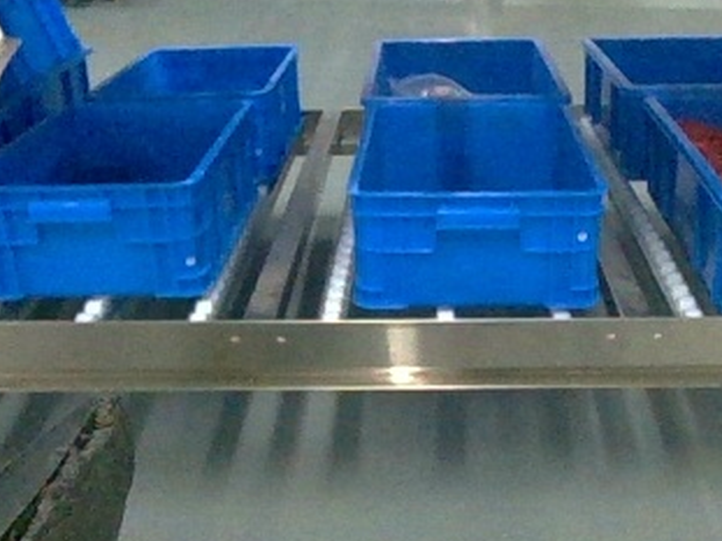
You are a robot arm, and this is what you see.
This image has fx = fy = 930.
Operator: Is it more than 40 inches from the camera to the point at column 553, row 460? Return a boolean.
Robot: true
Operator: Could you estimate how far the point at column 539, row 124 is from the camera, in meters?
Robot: around 1.447 meters
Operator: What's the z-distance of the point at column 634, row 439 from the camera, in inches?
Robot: around 55.5 inches
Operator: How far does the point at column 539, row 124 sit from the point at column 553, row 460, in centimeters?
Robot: around 52.1 centimeters
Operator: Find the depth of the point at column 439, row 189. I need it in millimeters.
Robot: around 1477 millimeters
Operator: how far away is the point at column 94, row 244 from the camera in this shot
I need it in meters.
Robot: around 1.204 meters
